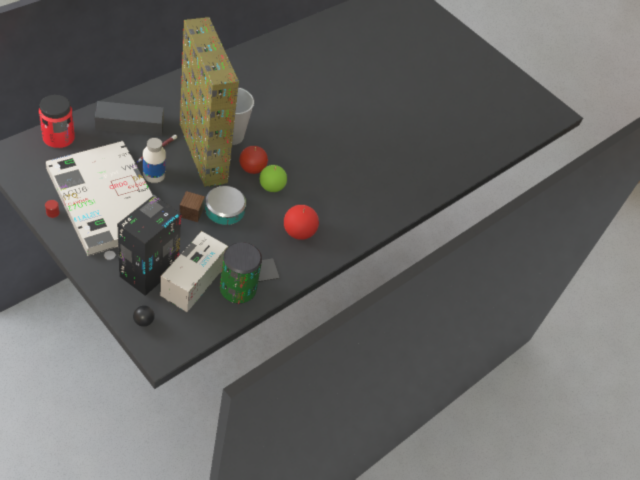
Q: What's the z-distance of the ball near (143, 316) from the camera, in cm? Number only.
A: 156
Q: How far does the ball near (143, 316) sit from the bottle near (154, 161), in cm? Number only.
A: 37
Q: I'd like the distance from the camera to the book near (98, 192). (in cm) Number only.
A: 174
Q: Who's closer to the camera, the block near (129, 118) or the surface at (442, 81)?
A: block near (129, 118)
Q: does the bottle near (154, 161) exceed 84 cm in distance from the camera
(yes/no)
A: yes
